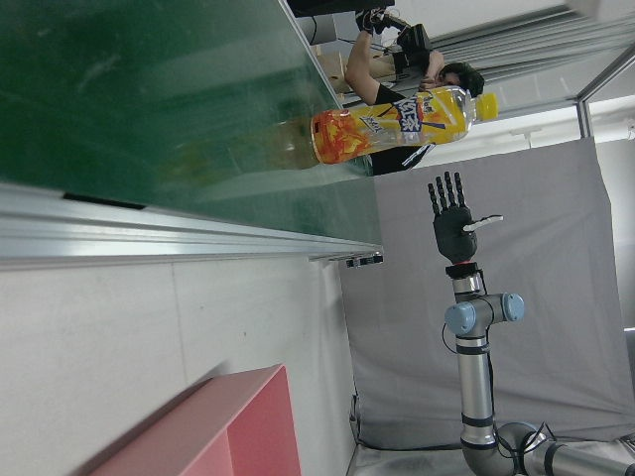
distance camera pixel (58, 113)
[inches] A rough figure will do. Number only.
6
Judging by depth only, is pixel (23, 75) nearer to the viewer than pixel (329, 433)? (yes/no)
yes
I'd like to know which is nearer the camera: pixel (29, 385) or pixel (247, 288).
pixel (29, 385)
